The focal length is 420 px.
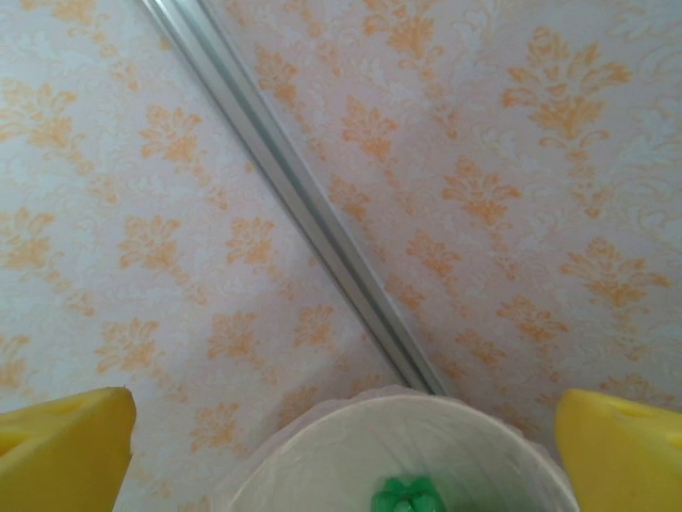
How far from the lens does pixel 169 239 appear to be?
1.219 ft

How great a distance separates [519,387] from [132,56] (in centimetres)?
46.6

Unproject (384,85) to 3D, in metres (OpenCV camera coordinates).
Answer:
(0.025, -0.107, 0.267)

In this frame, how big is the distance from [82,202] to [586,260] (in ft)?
1.205

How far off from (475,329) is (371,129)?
21.4 centimetres

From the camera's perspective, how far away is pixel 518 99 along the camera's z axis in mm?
212

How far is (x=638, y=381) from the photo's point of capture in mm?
288

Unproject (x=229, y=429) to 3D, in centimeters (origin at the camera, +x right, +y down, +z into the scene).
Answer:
(-11.9, 18.2, 42.6)

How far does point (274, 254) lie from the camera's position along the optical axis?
43.3cm

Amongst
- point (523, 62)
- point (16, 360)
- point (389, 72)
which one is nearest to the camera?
point (523, 62)

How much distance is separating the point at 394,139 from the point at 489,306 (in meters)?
0.166

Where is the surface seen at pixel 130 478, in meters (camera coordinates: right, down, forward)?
(-0.195, 0.205, 0.375)

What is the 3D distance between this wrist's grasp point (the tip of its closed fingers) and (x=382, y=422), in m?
0.261

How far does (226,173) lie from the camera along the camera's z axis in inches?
15.47

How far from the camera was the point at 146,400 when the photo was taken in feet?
1.233

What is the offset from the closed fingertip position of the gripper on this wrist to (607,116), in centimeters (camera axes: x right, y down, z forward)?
(12.0, -9.7, 9.5)

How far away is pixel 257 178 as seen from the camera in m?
0.411

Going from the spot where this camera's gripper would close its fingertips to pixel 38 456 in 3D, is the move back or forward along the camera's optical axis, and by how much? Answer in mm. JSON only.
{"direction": "back", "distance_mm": 28}

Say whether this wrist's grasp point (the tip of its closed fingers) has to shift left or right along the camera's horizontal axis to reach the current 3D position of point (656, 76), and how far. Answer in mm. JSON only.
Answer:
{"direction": "right", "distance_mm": 125}

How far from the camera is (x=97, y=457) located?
80 millimetres

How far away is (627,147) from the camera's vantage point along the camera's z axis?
0.629ft

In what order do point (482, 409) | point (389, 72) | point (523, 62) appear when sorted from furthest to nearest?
point (482, 409) > point (389, 72) > point (523, 62)

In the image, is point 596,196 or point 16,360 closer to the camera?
point 596,196

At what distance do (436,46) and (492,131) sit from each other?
0.056 metres

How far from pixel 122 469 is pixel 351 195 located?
317 mm

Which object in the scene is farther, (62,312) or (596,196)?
(62,312)

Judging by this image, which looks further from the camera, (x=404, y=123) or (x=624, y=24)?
(x=404, y=123)
